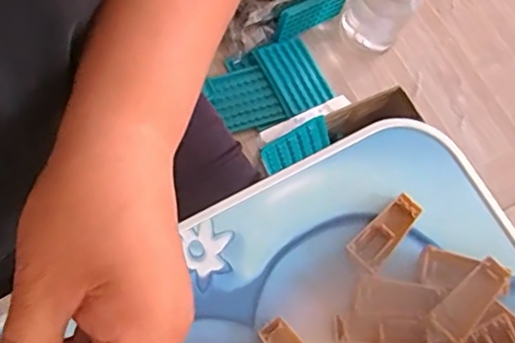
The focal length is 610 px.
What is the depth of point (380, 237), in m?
0.344
